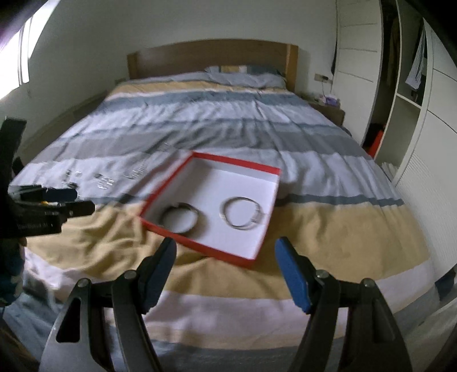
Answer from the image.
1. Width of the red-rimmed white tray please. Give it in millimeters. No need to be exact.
217 mm
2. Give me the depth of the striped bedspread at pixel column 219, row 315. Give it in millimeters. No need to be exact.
180 mm
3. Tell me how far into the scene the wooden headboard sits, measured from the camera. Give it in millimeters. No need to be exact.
1372 mm
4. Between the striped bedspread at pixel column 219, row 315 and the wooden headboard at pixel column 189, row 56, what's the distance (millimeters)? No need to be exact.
1988 mm
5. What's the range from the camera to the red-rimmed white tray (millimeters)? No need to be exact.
380 mm
